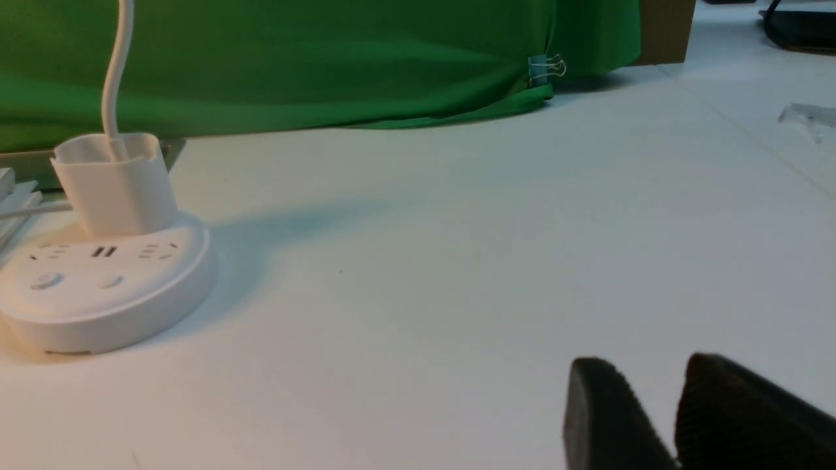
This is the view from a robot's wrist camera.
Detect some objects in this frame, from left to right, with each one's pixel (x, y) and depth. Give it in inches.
white power strip: [70, 290], 14.2 in
white power adapter: [133, 265], 15.0 in
green cloth: [194, 67], 23.6 in
brown cardboard box: [666, 24], 28.8 in
clear plastic piece: [812, 117], 23.8 in

